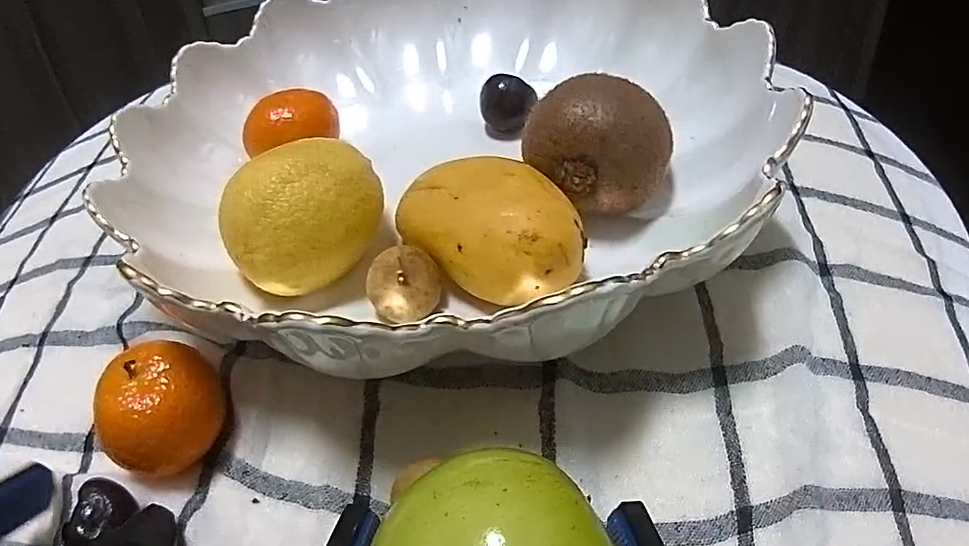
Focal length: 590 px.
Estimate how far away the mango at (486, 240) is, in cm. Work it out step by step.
Physical size ~ 4.8 cm
Edges: (450, 282), (543, 175)
Size in the image = sqrt((543 - 450)**2 + (282 - 175)**2) = 142 px
Depth = focal length * physical size / size in the image = 590 * 4.8 / 142 = 19.9 cm
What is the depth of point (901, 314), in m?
0.203
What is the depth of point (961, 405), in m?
0.175
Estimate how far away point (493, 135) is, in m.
0.274
